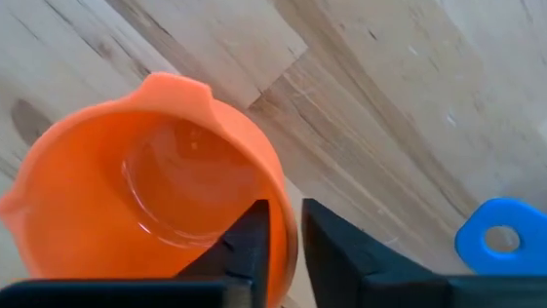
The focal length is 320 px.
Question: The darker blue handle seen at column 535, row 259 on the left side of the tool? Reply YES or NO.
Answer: NO.

